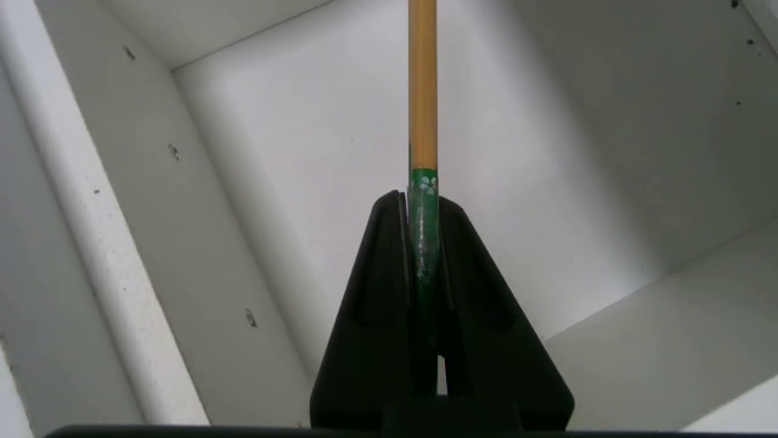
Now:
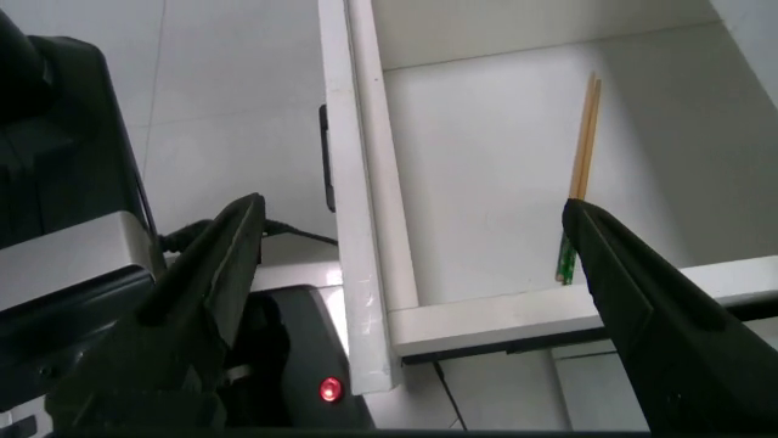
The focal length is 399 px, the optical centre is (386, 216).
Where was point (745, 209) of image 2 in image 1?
[683, 158]
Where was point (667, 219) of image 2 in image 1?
[604, 196]
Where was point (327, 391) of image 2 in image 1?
out of view
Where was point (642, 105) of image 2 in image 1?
[543, 42]
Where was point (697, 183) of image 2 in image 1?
[626, 137]
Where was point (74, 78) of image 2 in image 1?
out of view
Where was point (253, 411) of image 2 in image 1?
out of view
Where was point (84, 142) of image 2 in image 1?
out of view
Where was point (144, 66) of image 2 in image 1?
out of view
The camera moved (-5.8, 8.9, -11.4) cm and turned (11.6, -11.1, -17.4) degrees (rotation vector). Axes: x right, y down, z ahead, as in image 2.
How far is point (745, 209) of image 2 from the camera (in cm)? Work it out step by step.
In image 1: (683, 158)
Lens distortion: small
With the camera's turn undone = (683, 158) rotated by (-11.6, 11.1, 17.4) degrees = (823, 359)
Disparity in y = 359 - 209 = 150 px
Pixels from centre = 359 - 216 = 143 px
Depth = (focal length * move down - pixels from centre * move ahead) / disparity = (399 * 8.9 - 143 * (-11.4)) / 150 = (3551.1 - (-1630.2)) / 150 = 5181.3 / 150 = 34.5 cm
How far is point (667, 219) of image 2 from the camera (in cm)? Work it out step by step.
In image 1: (604, 196)
Lens distortion: small
With the camera's turn undone = (604, 196) rotated by (-11.6, 11.1, 17.4) degrees = (708, 371)
Disparity in y = 371 - 219 = 152 px
Pixels from centre = 371 - 216 = 155 px
Depth = (focal length * move down - pixels from centre * move ahead) / disparity = (399 * 8.9 - 155 * (-11.4)) / 152 = (3551.1 - (-1767)) / 152 = 5318.1 / 152 = 35.0 cm
